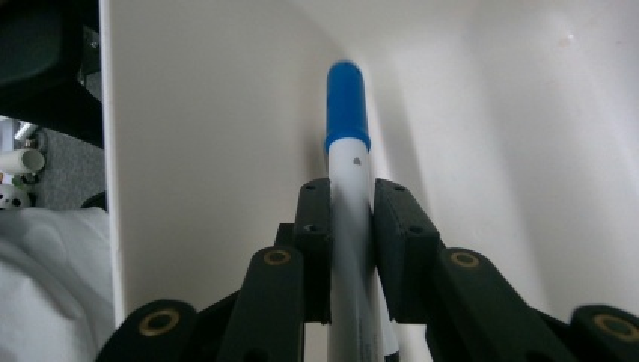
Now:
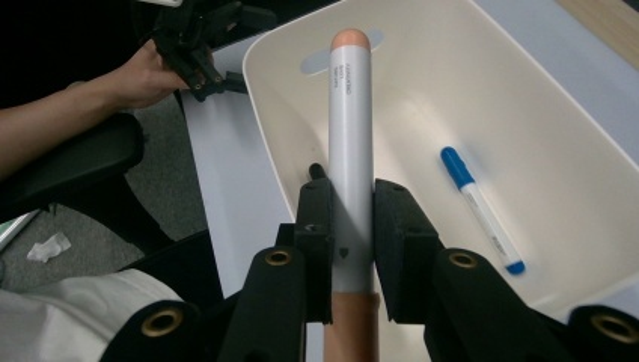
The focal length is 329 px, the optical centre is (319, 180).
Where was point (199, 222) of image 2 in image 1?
hidden
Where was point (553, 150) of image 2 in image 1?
out of view
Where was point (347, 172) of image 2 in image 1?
moved
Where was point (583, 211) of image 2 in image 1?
out of view
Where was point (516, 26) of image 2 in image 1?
out of view
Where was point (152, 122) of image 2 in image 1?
out of view
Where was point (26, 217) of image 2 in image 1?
hidden
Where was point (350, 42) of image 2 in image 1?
moved
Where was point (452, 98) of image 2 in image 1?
out of view
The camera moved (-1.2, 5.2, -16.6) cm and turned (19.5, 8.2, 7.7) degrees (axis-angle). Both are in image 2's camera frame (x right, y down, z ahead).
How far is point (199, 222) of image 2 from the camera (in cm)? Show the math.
Match in image 1: hidden, so can't triangulate
Depth by eye ≈ 113.2 cm
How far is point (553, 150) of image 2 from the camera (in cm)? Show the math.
Match in image 1: out of view, so can't triangulate
Depth by eye ≈ 22.3 cm
